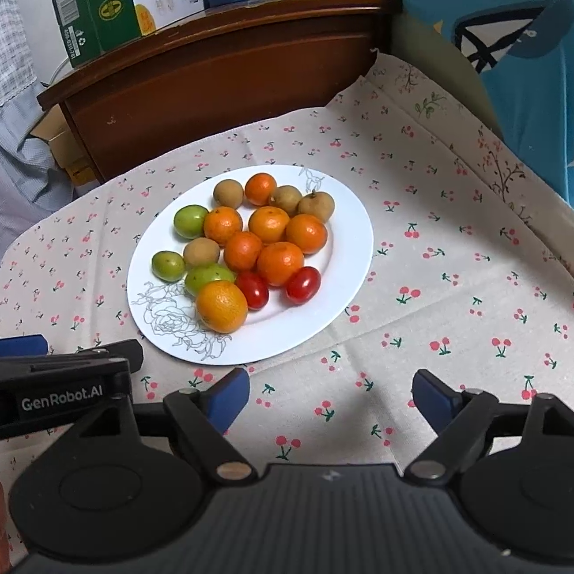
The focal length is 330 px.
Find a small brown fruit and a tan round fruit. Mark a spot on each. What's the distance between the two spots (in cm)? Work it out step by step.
Small brown fruit: at (318, 204), depth ≈ 24.6 cm
Tan round fruit: at (201, 252), depth ≈ 23.1 cm
Offset in the image plane ≈ 9.5 cm
Depth offset = 24.6 - 23.1 = 1.5 cm
Distance = √(offset in the image plane² + depth offset²) = √(9.5² + 1.5²) = 9.6 cm
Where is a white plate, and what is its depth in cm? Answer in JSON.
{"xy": [161, 307], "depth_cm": 22.4}
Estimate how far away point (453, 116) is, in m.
0.250
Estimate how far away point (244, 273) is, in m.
0.222
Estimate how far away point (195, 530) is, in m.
0.039
